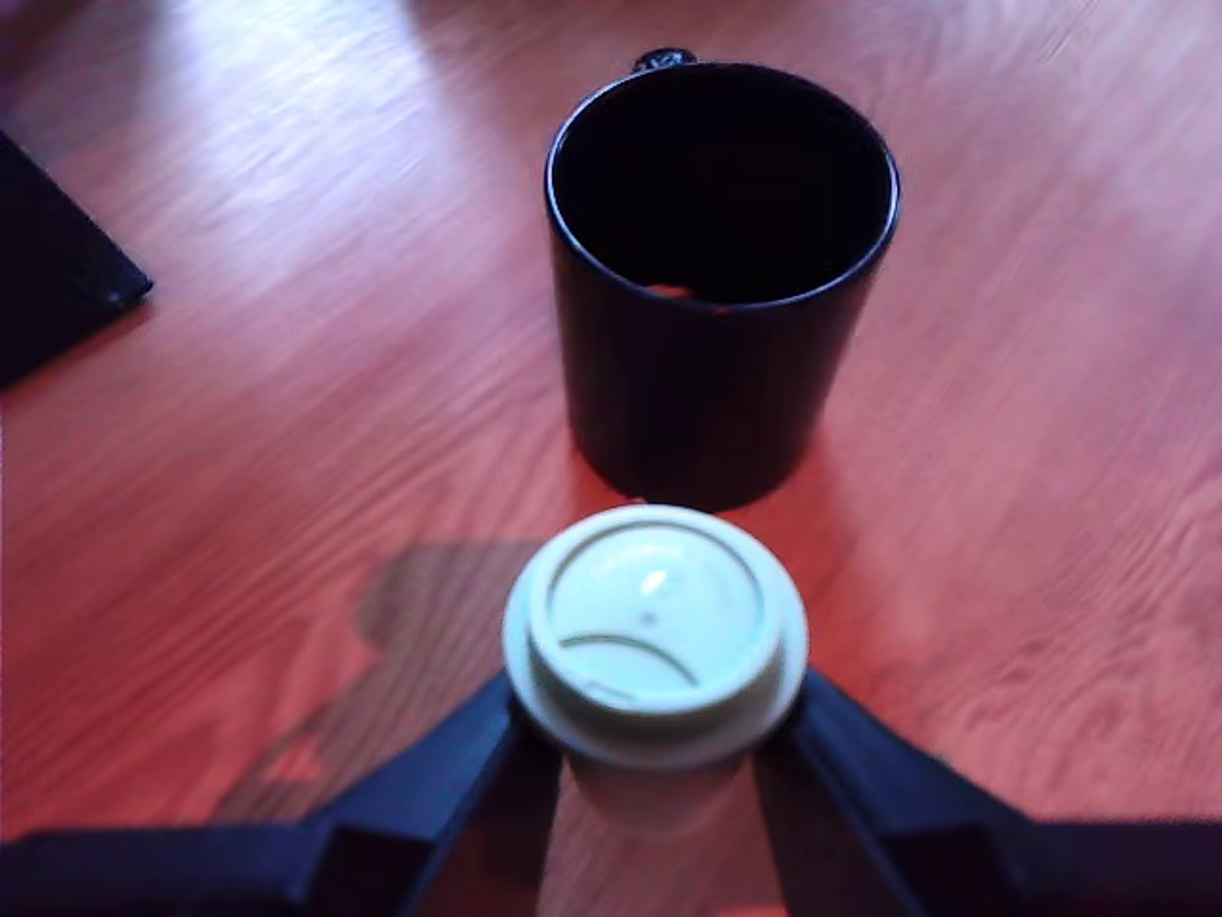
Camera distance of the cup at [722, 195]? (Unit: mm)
251 mm
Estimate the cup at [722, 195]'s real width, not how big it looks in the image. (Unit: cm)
7.7 cm
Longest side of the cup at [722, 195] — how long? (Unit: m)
0.121 m
